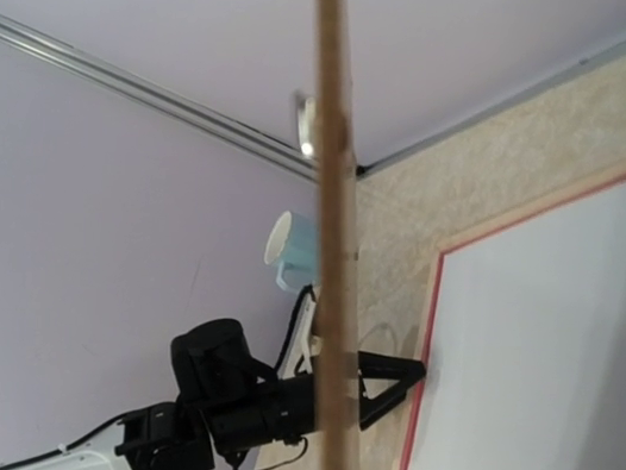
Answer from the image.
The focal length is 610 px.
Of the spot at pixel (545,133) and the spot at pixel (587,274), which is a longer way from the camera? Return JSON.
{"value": "spot at pixel (545,133)"}
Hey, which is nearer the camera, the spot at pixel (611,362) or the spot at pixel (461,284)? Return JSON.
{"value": "spot at pixel (611,362)"}
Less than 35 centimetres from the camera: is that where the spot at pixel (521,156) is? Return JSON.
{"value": false}
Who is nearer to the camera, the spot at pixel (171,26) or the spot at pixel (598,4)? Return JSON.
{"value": "spot at pixel (598,4)"}
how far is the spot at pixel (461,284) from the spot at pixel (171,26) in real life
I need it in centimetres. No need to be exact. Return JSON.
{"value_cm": 51}
